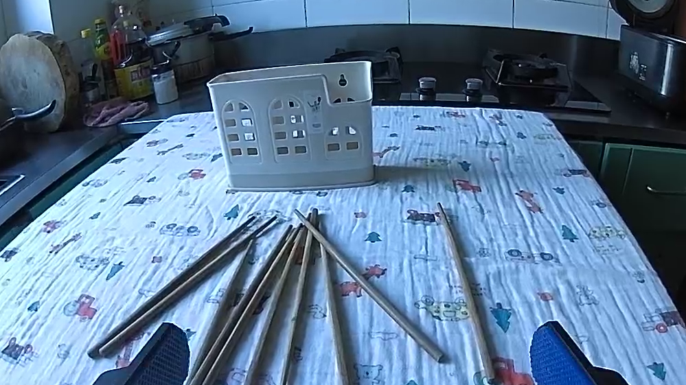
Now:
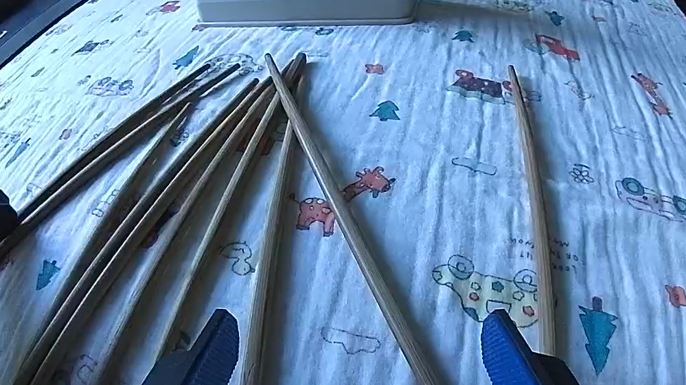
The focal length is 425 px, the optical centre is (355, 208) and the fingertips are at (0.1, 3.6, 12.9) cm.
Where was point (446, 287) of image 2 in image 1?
[422, 308]
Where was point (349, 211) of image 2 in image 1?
[369, 285]
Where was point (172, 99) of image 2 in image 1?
[236, 238]
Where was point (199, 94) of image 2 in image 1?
[255, 235]
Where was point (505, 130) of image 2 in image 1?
[439, 238]
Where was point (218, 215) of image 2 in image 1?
[299, 296]
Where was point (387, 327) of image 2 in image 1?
[400, 328]
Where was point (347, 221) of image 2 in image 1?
[370, 289]
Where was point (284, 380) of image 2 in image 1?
[356, 356]
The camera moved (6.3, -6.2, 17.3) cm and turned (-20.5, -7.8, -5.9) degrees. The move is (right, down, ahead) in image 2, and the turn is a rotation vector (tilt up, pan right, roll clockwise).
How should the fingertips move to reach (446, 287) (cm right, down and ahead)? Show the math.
Match in image 1: (422, 308)
Lens distortion: small
Corrected for the turn = (422, 308) rotated by (20.5, 7.8, 5.9) degrees = (478, 164)
Parallax in y = 164 - 287 = -123 px
Pixels from centre = 164 - 208 = -44 px
Depth = (focal length * move down - pixels from centre * move ahead) / parallax = (425 * (-6.2) - (-44) * 17.3) / (-123) = (-2635 - (-761.2)) / (-123) = -1873.8 / (-123) = 15.2 cm
Right of the camera = (x - centre x) * depth / focal length = (446 - 355) * 15.2 / 425 = 3.3 cm
Down from the camera = (y - centre y) * depth / focal length = (287 - 208) * 15.2 / 425 = 2.8 cm
Offset = (right, down, depth) - fingertips = (3.3, 2.8, 15.2) - (0.1, 3.6, 12.9) = (3.2, -0.8, 2.3) cm
Between the fingers? no
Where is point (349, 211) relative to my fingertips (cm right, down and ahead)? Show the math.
Match in image 1: (369, 285)
Lens distortion: small
Corrected for the turn = (369, 285) rotated by (20.5, 7.8, 5.9) degrees = (428, 135)
Parallax in x = 428 - 349 = 79 px
Pixels from centre = 428 - 355 = 73 px
Depth = (focal length * move right - pixels from centre * move ahead) / parallax = (425 * 6.3 - 73 * 17.3) / 79 = (2677.5 - 1262.9) / 79 = 1414.6 / 79 = 17.9 cm
Right of the camera = (x - centre x) * depth / focal length = (349 - 355) * 17.9 / 425 = -0.3 cm
Down from the camera = (y - centre y) * depth / focal length = (211 - 208) * 17.9 / 425 = 0.1 cm
Offset = (right, down, depth) - fingertips = (-0.3, 0.1, 17.9) - (0.1, 3.6, 12.9) = (-0.4, -3.5, 5.0) cm
Between the fingers? no
